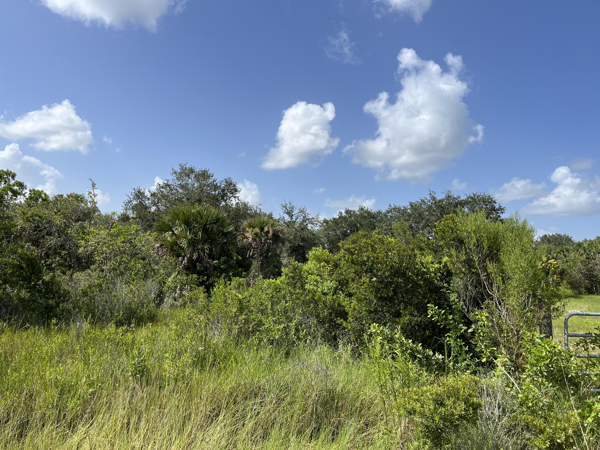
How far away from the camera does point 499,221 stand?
520 centimetres

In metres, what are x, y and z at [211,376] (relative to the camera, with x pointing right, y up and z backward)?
(-0.94, -1.61, -3.35)

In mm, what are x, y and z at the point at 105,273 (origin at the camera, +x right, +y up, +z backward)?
(-5609, -1403, -9094)

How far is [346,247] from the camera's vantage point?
553 cm

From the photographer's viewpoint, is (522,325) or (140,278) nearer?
(522,325)

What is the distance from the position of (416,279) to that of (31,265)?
7194 millimetres

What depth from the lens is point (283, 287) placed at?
6.44 metres

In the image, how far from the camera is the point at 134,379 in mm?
3127

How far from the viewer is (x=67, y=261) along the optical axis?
36.7 ft

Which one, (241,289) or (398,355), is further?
(241,289)

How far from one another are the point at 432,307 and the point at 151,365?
11.5 ft

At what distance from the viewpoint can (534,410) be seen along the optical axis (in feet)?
7.74

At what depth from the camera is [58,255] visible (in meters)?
10.9

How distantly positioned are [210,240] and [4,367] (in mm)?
8928

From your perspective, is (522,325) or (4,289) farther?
(4,289)

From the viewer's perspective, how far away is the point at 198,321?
5.07 metres

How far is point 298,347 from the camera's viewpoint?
4.76 m

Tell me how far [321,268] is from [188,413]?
4362mm

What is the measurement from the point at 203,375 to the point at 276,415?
3.18ft

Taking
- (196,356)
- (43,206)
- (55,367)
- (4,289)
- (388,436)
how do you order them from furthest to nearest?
(43,206) → (4,289) → (196,356) → (55,367) → (388,436)

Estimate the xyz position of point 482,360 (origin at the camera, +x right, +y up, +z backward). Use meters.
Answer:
(1.91, -1.41, -3.29)

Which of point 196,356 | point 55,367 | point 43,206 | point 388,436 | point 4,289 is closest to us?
point 388,436

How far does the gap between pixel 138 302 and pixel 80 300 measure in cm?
113
